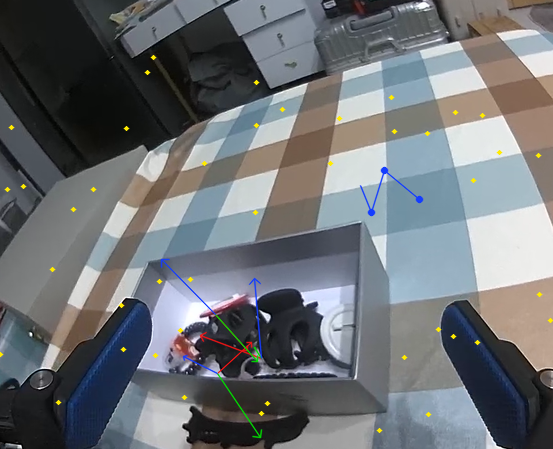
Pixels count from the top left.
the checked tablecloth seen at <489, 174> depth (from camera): 253 mm.
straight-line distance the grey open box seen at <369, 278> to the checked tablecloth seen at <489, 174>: 156 mm.
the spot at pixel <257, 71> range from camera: 1718 mm.
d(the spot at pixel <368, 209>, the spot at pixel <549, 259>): 158 mm.
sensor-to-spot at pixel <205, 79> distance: 1787 mm.
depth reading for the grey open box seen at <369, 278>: 190 mm.
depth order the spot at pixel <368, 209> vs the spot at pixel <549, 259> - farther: The spot at pixel <368, 209>.
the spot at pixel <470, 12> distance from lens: 1054 mm.
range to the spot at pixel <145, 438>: 235 mm.
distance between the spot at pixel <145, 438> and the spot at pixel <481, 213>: 317 mm.
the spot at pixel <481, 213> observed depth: 235 mm.
